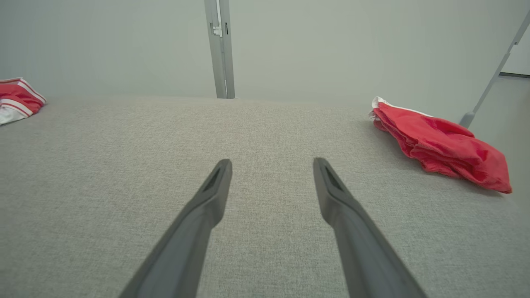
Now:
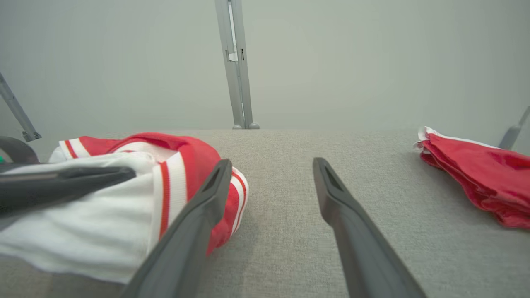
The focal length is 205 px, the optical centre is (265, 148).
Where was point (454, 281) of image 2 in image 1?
[379, 202]
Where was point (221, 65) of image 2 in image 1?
[205, 38]
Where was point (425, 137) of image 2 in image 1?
[376, 106]
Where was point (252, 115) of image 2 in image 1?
[234, 91]
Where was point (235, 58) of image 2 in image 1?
[219, 32]
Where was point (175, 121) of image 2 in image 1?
[157, 93]
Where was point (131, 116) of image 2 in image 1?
[111, 85]
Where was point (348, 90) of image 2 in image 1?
[325, 71]
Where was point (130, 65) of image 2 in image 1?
[112, 31]
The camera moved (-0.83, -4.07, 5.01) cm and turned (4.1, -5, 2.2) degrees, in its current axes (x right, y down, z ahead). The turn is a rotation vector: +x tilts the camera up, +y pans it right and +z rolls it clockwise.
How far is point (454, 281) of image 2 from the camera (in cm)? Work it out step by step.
Match in image 1: (379, 202)
Lens distortion: too large to triangulate
Depth ≈ 16.6 cm
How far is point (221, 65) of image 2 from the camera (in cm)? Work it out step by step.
Match in image 1: (205, 38)
Lens distortion: small
Corrected for the turn = (205, 38) rotated by (-4.1, 5, -2.2) degrees = (222, 60)
Shift in y = 60 - 65 = -5 px, too small to triangulate
Depth ≈ 68.7 cm
